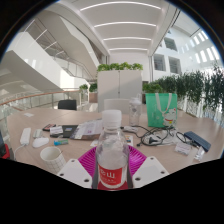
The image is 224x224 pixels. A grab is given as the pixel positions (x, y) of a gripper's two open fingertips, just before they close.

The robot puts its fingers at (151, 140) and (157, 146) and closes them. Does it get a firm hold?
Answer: No

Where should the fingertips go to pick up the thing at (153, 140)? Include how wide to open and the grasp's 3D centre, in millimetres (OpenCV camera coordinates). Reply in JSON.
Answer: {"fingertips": [[147, 138], [154, 142]], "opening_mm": 54, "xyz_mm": [196, 148, 398]}

